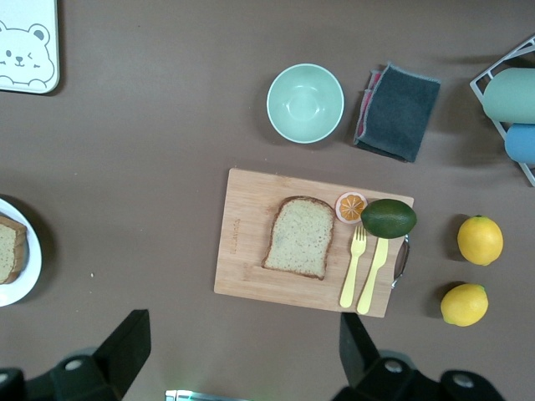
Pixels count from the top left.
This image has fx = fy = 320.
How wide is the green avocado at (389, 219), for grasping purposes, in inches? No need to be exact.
Best guess: 3 in.
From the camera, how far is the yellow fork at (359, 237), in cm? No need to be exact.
57 cm from the camera.
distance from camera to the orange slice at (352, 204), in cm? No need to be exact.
Its depth is about 56 cm.
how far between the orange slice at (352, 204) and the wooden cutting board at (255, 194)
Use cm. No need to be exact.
It's about 17 cm.
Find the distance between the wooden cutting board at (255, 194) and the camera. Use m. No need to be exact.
Estimated at 0.57 m.
